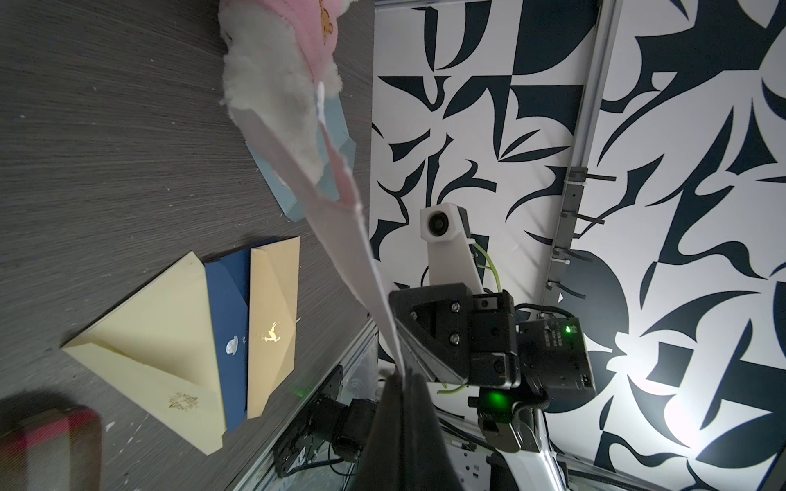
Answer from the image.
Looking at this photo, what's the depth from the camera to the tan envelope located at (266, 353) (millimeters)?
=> 369 millimeters.
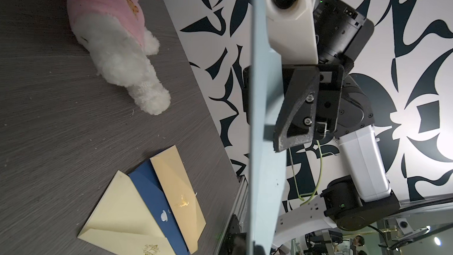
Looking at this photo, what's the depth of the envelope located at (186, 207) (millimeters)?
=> 434 millimeters.
